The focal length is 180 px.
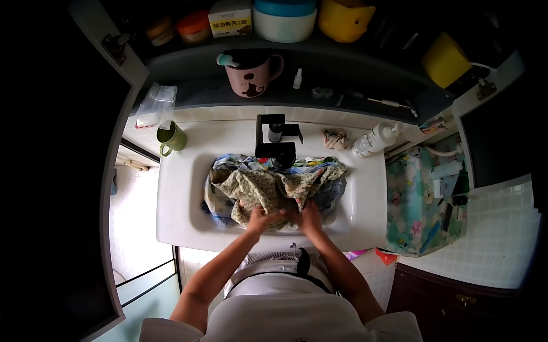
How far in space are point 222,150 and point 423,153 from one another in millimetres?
952

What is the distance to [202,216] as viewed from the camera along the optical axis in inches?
22.64

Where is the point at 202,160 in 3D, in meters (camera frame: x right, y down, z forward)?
(-0.280, -0.031, 0.598)

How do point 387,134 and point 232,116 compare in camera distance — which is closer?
point 387,134

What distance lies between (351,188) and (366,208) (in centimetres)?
9.7

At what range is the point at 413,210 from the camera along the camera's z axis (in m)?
0.663

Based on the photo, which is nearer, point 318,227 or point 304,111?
point 318,227

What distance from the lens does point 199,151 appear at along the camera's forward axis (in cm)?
60.3

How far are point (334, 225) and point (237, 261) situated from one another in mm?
390

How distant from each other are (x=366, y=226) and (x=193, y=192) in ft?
2.137

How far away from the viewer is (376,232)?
587 mm

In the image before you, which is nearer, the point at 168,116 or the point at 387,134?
the point at 387,134

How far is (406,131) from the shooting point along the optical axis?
503 millimetres

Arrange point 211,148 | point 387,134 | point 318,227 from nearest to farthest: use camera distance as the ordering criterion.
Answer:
point 387,134 → point 318,227 → point 211,148

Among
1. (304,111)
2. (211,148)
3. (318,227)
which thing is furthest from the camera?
(211,148)

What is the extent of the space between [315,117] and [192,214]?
552 mm

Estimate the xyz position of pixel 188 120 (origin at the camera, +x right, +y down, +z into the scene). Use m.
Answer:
(-0.330, -0.180, 0.562)

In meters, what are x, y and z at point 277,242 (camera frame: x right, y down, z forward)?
(-0.005, 0.239, 0.534)

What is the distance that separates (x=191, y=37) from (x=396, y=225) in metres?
1.108

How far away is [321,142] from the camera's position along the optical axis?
2.024 feet

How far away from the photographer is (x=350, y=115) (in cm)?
55.4

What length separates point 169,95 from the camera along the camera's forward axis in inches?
12.94

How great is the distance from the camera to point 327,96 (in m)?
0.364
